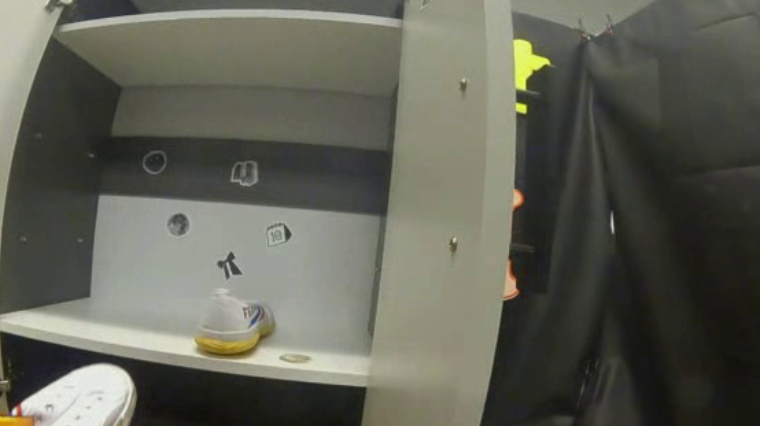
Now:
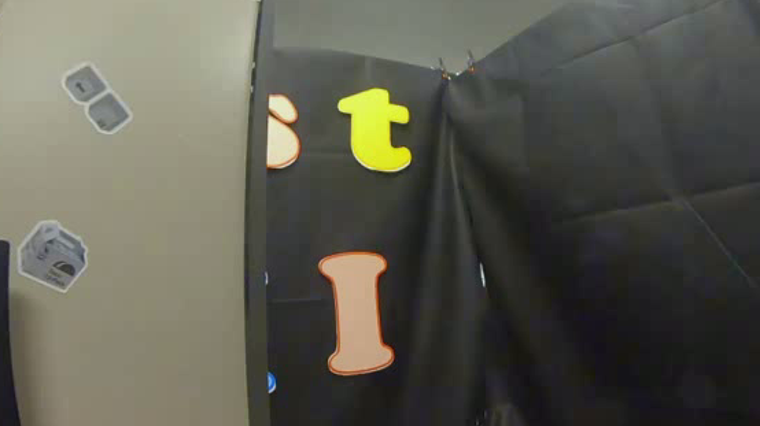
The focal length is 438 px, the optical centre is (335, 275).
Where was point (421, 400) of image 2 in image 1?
[540, 341]
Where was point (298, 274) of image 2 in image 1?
hidden
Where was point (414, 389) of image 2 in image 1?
[535, 329]
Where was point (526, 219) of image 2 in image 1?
[658, 173]
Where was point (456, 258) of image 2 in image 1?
[588, 203]
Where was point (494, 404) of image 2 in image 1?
[605, 354]
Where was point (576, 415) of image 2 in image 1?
[681, 371]
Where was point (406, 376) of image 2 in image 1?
[530, 314]
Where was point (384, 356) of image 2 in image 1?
[513, 289]
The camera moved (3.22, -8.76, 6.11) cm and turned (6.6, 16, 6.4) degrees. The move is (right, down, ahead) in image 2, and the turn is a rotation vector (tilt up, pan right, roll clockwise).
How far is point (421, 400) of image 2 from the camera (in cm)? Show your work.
In image 1: (540, 341)
Lens distortion: too large to triangulate
Depth ≈ 104.7 cm
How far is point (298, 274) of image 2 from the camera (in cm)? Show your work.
In image 1: hidden, so can't triangulate
Depth ≈ 98.4 cm
